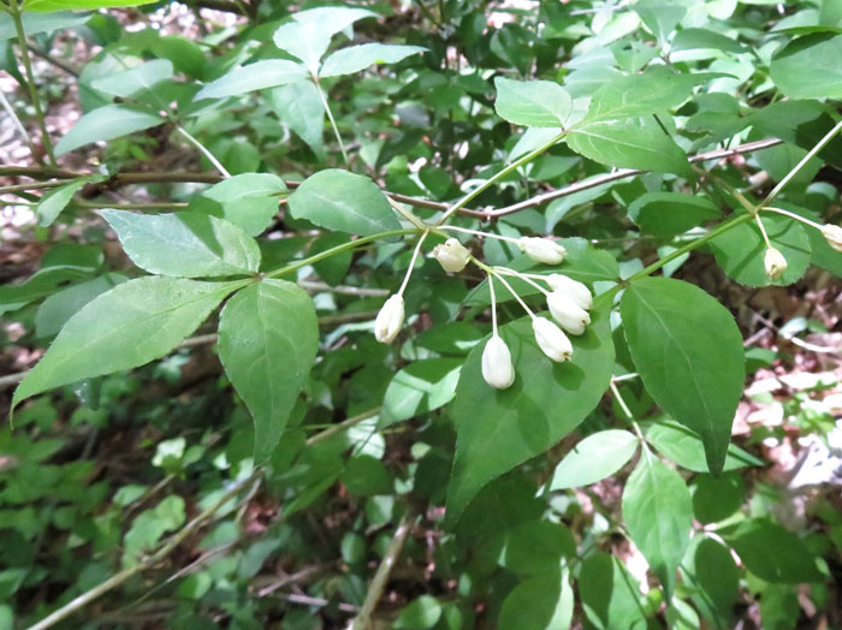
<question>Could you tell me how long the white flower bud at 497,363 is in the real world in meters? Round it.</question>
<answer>0.01 metres</answer>
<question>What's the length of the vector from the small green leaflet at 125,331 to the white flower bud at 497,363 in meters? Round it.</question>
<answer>0.08 metres</answer>
